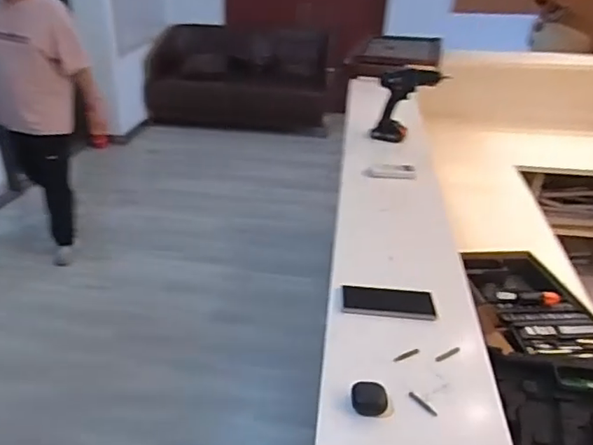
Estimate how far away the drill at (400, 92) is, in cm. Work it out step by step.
Edges: (422, 67), (372, 139)
True span ≈ 26.5 cm
Span in pixels = √((422 - 372)² + (139 - 67)²) = 88 px
Focal length ≈ 540 px
Distance from the camera = focal length × true span / span in pixels = 540 × 26.5 / 88 = 162.6 cm
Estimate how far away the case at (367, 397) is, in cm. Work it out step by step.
Edges: (350, 399), (388, 399)
True span ≈ 5.4 cm
Span in pixels = 388 - 350 = 38 px
Distance from the camera = focal length × true span / span in pixels = 540 × 5.4 / 38 = 76.7 cm
